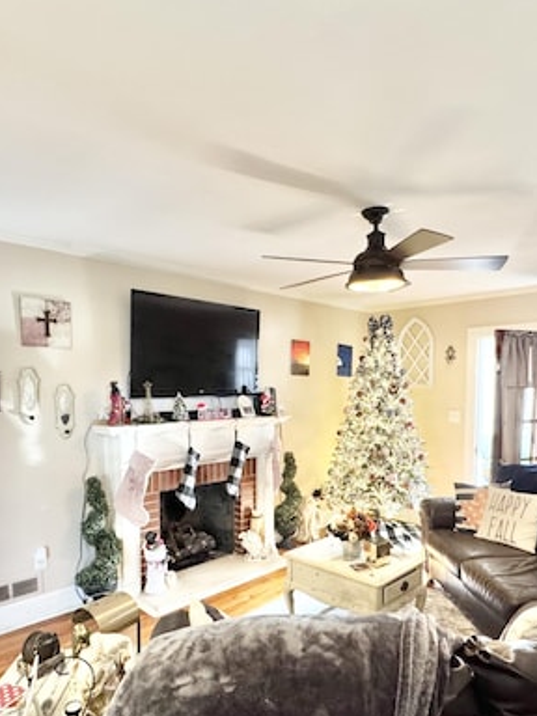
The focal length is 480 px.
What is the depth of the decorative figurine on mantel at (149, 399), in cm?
343.0
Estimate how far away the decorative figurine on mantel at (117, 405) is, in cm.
328.1
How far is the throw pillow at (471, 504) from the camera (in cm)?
346.9
